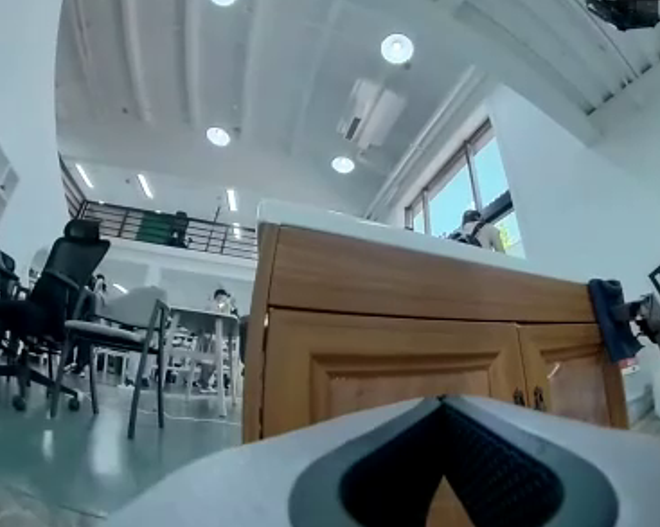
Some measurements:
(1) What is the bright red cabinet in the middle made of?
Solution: It's brown, and looks like wood.
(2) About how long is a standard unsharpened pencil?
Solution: A standard new pencil is about 19 centimetres long.
(3) Looking at this photo, what's the depth of the spot at <283, 405>?
Solution: I'd say 200 mm.
(4) Estimate the camera's range to the spot at <240, 218>.
Solution: Its depth is about 7446 mm.
(5) Which is further into the scene, the cabinet doors at <389, 351> or the cloth at <612, 315>?
Solution: The cloth, by depth.
(6) Roughly how far is the spot at <536, 159> from the cabinet doors at <389, 351> in the actual scene?
Solution: About 3615 mm, straight-line.
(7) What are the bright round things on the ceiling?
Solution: They are ceiling lights.
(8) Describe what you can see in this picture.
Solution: A low view of a large, bright room shows a wooden cabinet with a white top, chairs and a table to the left, a railed upper level behind, and part of a gripper at the bottom.
